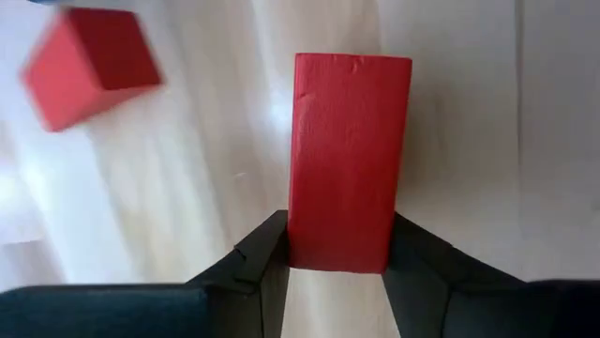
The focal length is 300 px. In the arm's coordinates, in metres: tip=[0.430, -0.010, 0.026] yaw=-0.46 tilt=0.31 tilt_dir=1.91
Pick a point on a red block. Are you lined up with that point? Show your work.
Red block: pixel (351, 87)
Where the gripper would land: (330, 225)
Error right in the picture ≈ 0.009 m
Error up in the picture ≈ 0.045 m
Picture right, in the arm's axes = (cos(yaw), sin(yaw)) = (cos(-0.46), sin(-0.46)) = (0.896, -0.444)
Picture up, in the arm's axes = (-sin(yaw), cos(yaw)) = (0.444, 0.896)
Move = error right × picture right + error up × picture up = 0.009 × (0.896, -0.444) + 0.045 × (0.444, 0.896) = (0.028, 0.036) m
Target = tip + move = (0.430, -0.010) + (0.028, 0.036) = (0.458, 0.026) m
Length of the move = √(0.028² + 0.036²) = 0.046 m
Lined up (within 0.02 m)? 0.046 ≥ 0.02, so no
